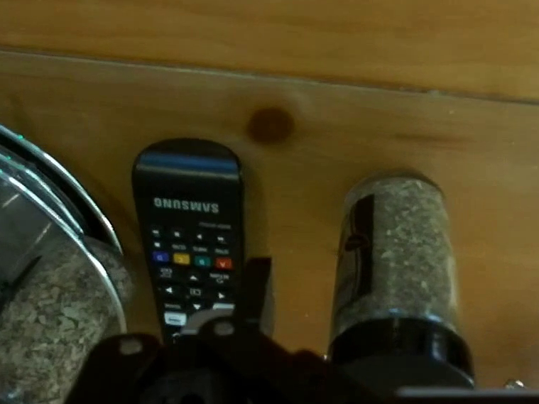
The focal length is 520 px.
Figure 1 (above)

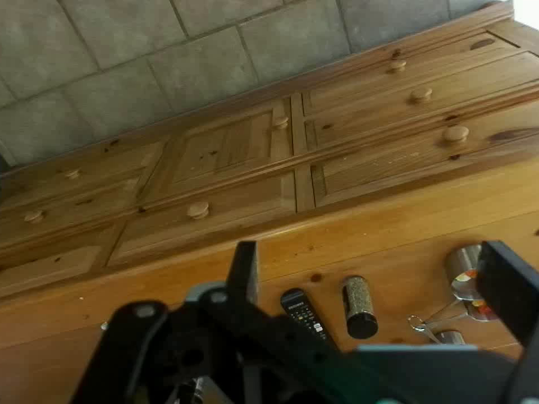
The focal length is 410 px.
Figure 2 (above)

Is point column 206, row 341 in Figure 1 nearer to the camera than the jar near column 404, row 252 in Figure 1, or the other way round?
point column 206, row 341 in Figure 1

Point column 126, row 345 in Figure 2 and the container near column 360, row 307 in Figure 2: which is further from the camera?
the container near column 360, row 307 in Figure 2

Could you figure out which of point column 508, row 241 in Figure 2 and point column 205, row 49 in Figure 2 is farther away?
point column 205, row 49 in Figure 2

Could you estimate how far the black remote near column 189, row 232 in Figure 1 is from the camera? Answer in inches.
8.4 inches

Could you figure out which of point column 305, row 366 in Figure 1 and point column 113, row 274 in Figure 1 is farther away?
point column 113, row 274 in Figure 1

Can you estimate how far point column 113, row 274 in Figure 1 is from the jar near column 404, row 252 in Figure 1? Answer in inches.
4.9 inches

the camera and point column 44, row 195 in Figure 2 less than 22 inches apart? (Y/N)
N

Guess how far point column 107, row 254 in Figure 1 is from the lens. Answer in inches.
8.8 inches

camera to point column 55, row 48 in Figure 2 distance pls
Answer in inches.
50.4 inches

